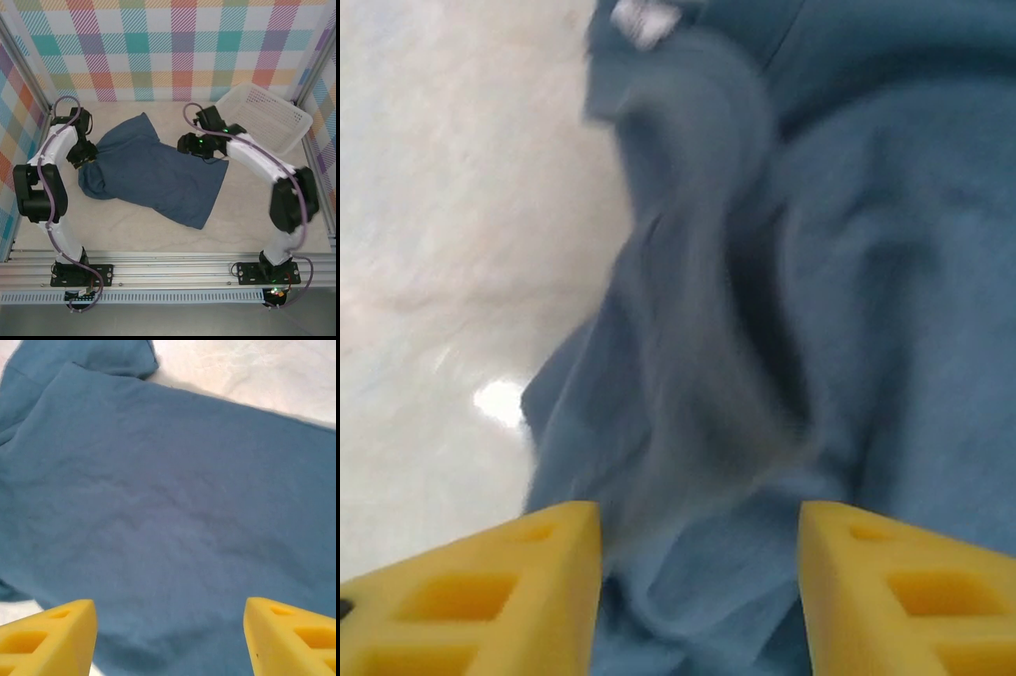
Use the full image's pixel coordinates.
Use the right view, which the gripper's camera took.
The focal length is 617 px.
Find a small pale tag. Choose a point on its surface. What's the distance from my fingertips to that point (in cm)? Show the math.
Where the fingertips would meet: at (699, 535), depth ≈ 9.3 cm
Small pale tag: at (645, 23), depth ≈ 15.2 cm
Ahead = object depth − fingertip depth = 15.2 − 9.3 = 5.9 cm
Right of the fingertips ≈ -1.3 cm
Down from the fingertips ≈ -10.4 cm
Total distance = √(ahead² + right² + down²) = √(5.9² + (-1.3)² + (-10.4)²) = 12.0 cm
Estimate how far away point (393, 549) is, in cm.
20.9
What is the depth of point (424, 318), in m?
0.186
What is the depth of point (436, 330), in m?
0.186
